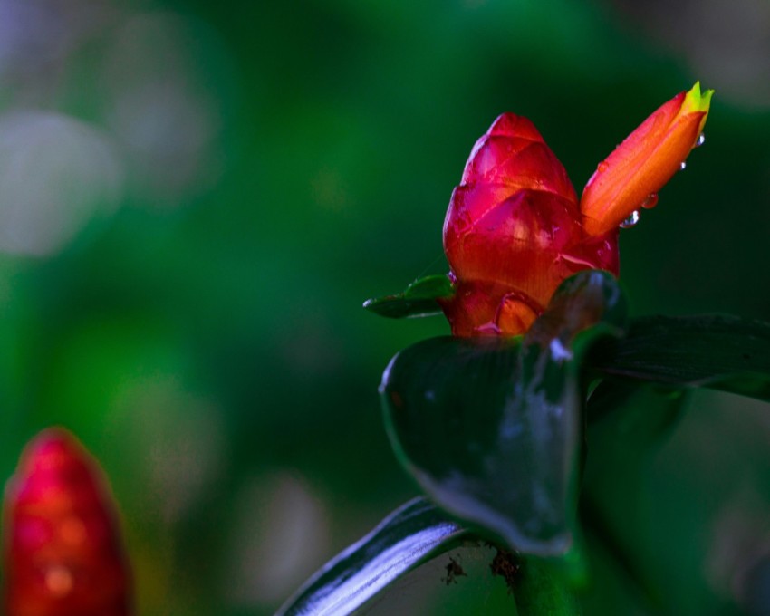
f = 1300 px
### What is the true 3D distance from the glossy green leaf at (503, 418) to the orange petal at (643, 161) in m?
My estimate is 0.087m.

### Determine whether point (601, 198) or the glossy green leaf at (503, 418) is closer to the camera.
The glossy green leaf at (503, 418), I think.

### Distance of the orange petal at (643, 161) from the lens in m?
Maybe 0.304m.

